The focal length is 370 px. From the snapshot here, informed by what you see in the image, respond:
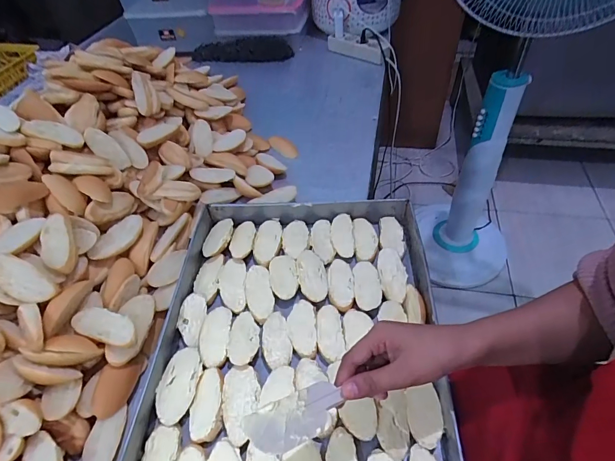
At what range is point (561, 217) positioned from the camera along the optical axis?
4.888ft

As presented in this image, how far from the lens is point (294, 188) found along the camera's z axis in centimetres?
71.5

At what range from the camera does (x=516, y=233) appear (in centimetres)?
145.7

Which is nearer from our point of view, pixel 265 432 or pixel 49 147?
pixel 265 432

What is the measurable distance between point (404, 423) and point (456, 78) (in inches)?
71.01

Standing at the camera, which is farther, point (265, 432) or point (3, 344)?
point (3, 344)

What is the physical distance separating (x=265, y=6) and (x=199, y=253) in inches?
36.16

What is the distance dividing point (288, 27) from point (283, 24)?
0.02 m

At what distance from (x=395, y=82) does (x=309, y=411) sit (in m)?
1.03

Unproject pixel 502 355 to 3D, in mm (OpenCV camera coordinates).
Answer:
(197, 126, 370)

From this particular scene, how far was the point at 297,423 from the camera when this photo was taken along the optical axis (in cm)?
31.0

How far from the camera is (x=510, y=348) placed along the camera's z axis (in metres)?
0.37

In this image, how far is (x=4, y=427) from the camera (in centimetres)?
41.8

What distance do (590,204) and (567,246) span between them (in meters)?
0.23

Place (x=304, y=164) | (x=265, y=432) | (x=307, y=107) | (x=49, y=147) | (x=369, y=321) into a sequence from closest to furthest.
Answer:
(x=265, y=432)
(x=369, y=321)
(x=49, y=147)
(x=304, y=164)
(x=307, y=107)

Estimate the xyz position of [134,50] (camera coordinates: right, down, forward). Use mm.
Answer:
(-400, -416, 846)

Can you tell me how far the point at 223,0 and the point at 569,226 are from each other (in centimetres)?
153.9

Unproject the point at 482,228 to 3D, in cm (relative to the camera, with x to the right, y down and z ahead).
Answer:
(65.9, -0.7, 138.0)

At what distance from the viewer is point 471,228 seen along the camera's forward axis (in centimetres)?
136.3

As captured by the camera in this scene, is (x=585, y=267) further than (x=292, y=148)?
No

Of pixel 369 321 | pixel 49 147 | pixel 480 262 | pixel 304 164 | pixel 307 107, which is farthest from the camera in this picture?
pixel 480 262

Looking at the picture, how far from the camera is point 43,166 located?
637 millimetres

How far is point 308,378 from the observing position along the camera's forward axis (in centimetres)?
46.5
